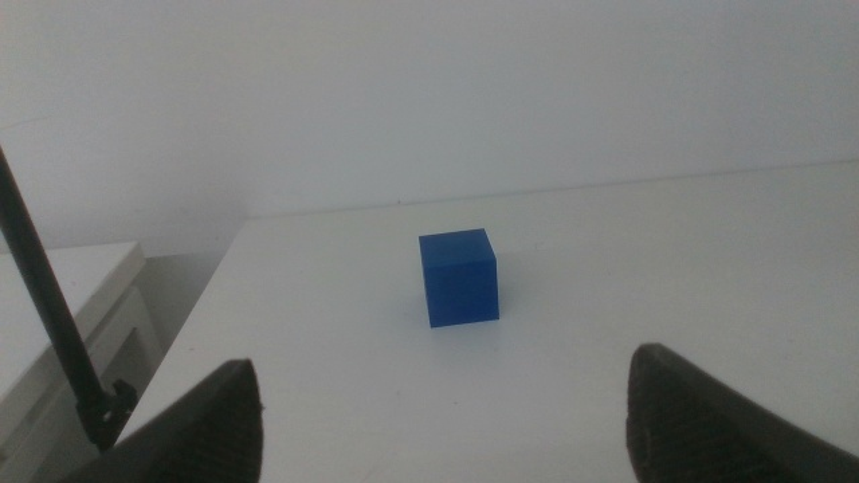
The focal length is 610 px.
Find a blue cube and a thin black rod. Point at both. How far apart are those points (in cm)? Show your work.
Blue cube: pixel (459, 278), depth ≈ 41.9 cm
Thin black rod: pixel (48, 302), depth ≈ 40.8 cm
Offset in the image plane ≈ 27.5 cm
Depth offset = 41.9 − 40.8 = 1.1 cm
Total distance = √(offset in the image plane² + depth offset²) = √(27.5² + 1.1²) = 27.5 cm
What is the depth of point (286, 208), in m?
0.642
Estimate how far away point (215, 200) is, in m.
0.636
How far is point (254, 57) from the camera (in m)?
0.572
